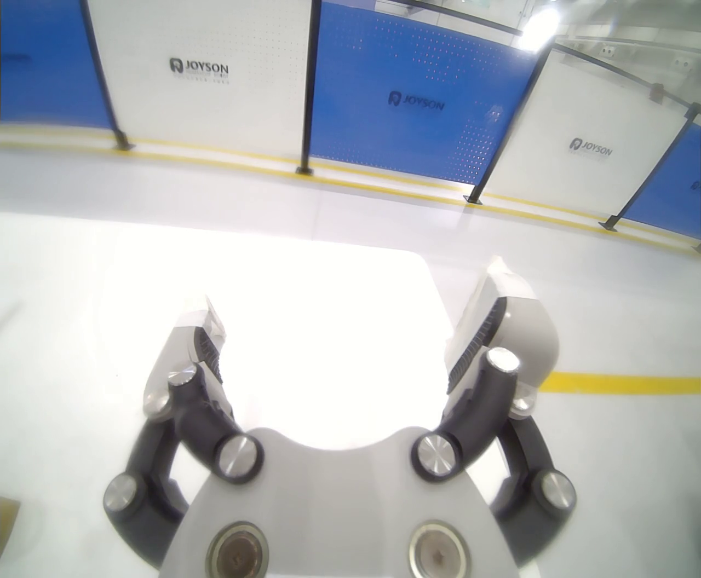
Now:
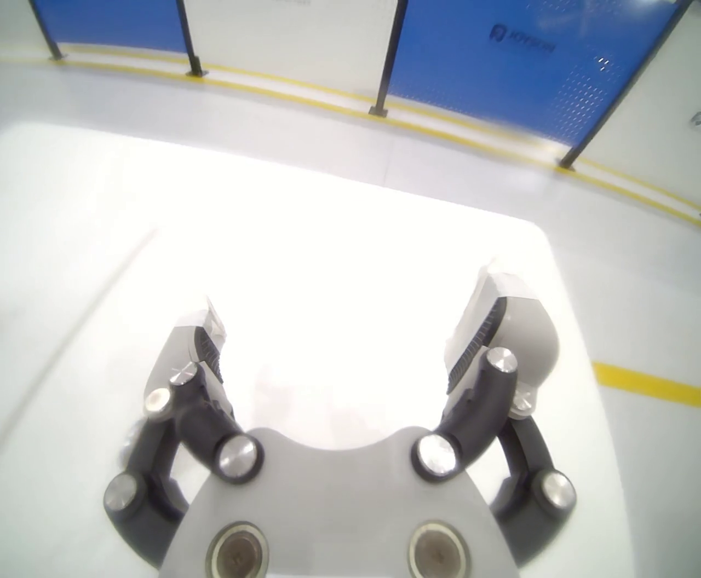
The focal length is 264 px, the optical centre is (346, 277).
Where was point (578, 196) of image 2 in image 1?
[489, 224]
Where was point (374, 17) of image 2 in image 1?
[287, 92]
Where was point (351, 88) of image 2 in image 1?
[276, 152]
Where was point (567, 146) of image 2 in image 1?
[471, 185]
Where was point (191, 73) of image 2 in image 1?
[118, 147]
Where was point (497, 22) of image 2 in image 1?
[393, 89]
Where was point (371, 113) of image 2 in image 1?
[298, 172]
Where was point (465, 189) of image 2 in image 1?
[390, 231]
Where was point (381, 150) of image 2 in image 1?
[309, 204]
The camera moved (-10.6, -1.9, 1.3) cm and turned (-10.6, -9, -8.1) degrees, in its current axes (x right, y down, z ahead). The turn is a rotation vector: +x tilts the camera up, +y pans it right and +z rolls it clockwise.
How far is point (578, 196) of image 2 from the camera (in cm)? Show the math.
Same point in image 1: (489, 224)
Lens distortion: too large to triangulate
Depth by eye ≈ 170.0 cm
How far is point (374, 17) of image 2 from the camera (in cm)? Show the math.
Same point in image 1: (287, 92)
Lens distortion: too large to triangulate
Depth by eye ≈ 149.9 cm
